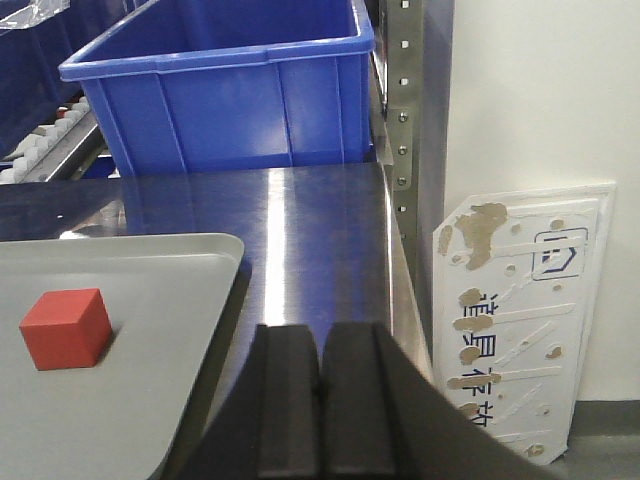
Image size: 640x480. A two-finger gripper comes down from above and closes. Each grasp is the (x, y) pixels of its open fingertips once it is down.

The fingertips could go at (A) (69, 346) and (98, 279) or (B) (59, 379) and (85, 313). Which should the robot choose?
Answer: B

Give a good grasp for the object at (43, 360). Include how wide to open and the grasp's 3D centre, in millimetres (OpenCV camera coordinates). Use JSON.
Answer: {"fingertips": [[24, 350], [126, 335]], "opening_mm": 63, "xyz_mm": [-157, 77, 318]}

